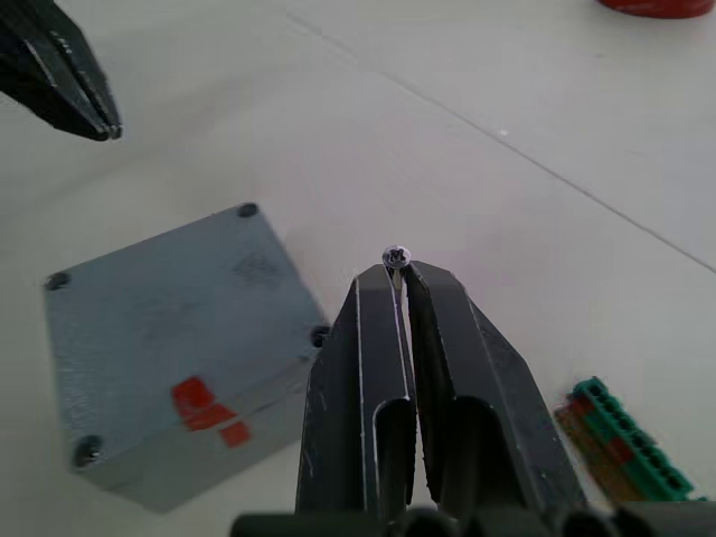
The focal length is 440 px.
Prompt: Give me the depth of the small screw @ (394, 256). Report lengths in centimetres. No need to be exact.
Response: 10 centimetres.

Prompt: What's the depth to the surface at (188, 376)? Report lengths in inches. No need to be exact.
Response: Estimated at 5 inches.

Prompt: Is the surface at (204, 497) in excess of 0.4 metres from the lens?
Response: no

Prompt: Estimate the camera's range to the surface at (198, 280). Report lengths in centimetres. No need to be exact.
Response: 15 centimetres, roughly.

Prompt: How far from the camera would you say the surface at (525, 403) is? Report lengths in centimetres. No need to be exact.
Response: Close to 6 centimetres.

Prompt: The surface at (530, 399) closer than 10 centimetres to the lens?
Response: yes

